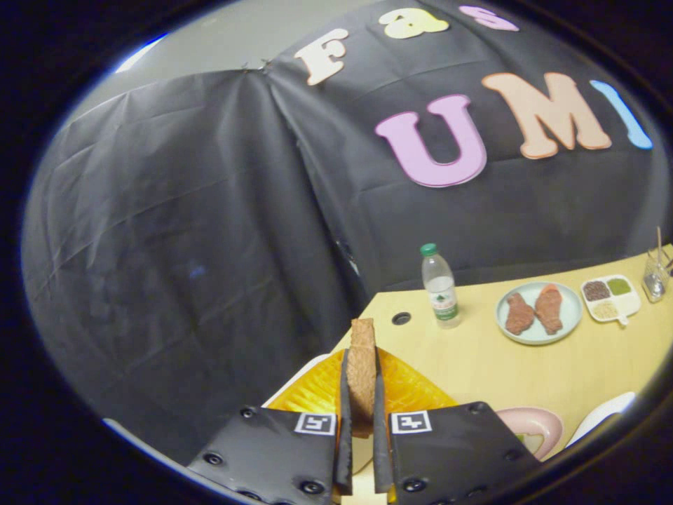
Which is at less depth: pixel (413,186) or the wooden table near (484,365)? wooden table near (484,365)
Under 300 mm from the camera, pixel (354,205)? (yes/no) No
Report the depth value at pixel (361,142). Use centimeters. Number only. 61.9
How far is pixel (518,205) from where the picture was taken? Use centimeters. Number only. 45.3
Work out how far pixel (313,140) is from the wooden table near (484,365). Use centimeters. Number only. 82.5
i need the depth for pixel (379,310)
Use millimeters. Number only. 644
